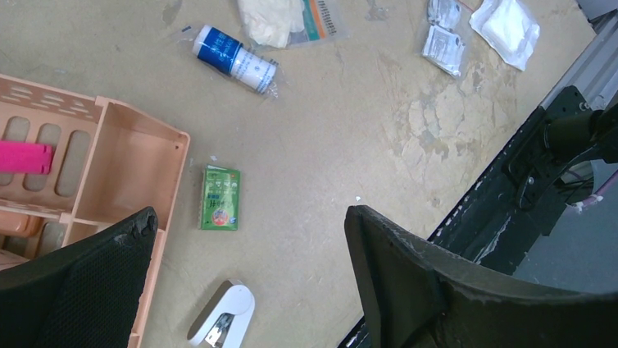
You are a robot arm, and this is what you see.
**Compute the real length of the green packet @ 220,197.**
2.3 inches

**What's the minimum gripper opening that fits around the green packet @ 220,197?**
1.3 inches

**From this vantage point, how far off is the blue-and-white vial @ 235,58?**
13.2 inches

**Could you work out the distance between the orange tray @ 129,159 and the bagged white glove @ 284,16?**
8.6 inches

